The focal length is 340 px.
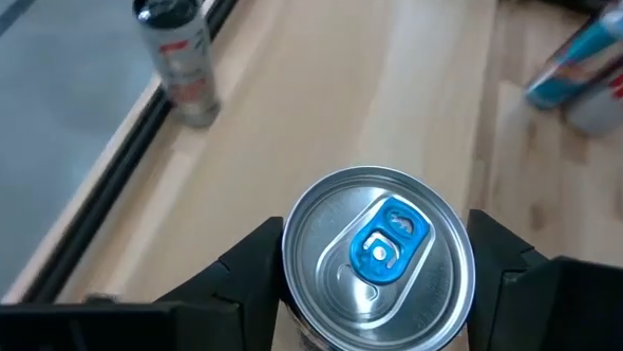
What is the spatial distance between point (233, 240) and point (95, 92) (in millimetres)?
1457

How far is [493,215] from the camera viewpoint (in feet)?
1.359

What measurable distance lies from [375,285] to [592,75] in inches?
19.59

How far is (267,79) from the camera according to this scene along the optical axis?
279 mm

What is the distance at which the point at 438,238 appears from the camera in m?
0.083

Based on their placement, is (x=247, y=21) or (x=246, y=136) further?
(x=247, y=21)

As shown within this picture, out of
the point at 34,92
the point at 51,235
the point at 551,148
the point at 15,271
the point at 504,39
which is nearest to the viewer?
the point at 51,235

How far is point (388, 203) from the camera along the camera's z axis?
0.092 m

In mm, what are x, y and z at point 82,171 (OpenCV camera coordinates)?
(-830, -13, 1229)

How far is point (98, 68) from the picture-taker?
55.71 inches

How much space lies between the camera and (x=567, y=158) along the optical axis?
460 millimetres

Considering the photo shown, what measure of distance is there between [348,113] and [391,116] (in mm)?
35

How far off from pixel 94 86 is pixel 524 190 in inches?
60.76

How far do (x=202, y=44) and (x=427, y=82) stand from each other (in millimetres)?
206

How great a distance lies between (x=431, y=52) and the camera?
1.015 feet

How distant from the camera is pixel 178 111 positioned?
15.45 inches

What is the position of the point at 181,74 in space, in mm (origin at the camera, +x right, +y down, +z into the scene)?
(-126, -97, 329)

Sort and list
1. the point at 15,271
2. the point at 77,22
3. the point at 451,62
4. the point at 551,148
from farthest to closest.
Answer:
the point at 77,22 → the point at 15,271 → the point at 551,148 → the point at 451,62

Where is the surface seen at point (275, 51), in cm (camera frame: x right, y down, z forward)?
(-3.1, -10.6, 29.2)

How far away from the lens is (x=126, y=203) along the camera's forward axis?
37.2 centimetres

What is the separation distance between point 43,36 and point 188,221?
5.738 ft

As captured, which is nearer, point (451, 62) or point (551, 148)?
point (451, 62)

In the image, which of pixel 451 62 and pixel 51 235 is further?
pixel 51 235
